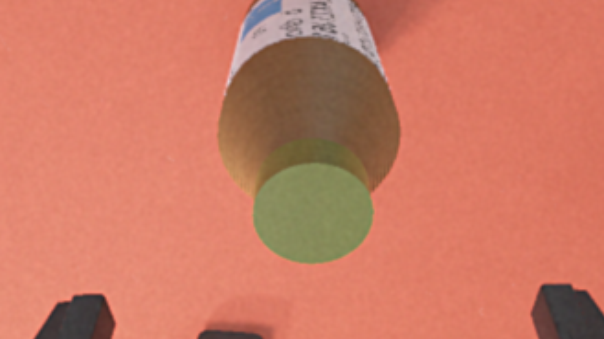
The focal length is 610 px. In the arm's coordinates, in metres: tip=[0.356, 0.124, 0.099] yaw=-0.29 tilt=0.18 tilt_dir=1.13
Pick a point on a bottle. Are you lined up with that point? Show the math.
Bottle: at (307, 120)
Going straight down, the gripper lands at: (317, 202)
Error right in the image ≈ -0.002 m
Error up in the image ≈ 0.012 m
Image right, in the arm's axes = (cos(yaw), sin(yaw)) = (cos(-0.29), sin(-0.29)) = (0.958, -0.286)
Image up, in the arm's axes = (-sin(yaw), cos(yaw)) = (0.286, 0.958)
Move = error right × image right + error up × image up = -0.002 × (0.958, -0.286) + 0.012 × (0.286, 0.958) = (0.002, 0.012) m
Goal = tip + move = (0.356, 0.124) + (0.002, 0.012) = (0.358, 0.136) m
Length of the move = √(0.002² + 0.012²) = 0.012 m
Lined up (within 0.02 m)? 0.012 < 0.02, so yes
